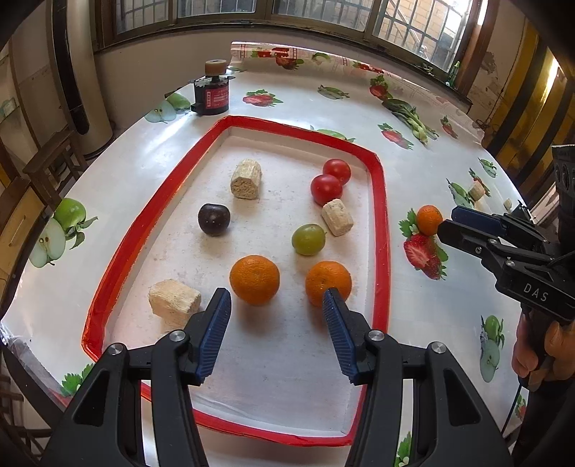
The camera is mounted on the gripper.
Determine whether the green fruit seen at (308, 239) or the red label seen at (211, 94) is closer to the camera. the green fruit
Determine whether the dark plum seen at (214, 219) or the red-rimmed tray seen at (381, 216) is closer to the camera. the dark plum
Determine whether the point at (310, 296) or the point at (256, 63) is closer to the camera. the point at (310, 296)
Determine whether the point at (248, 132) or the point at (202, 416) is closer to the camera. the point at (202, 416)
Determine whether the point at (224, 297) or the point at (328, 347) is closer to the camera. the point at (224, 297)
quick q: the point at (306, 274) under 10cm from the cam? Answer yes or no. no
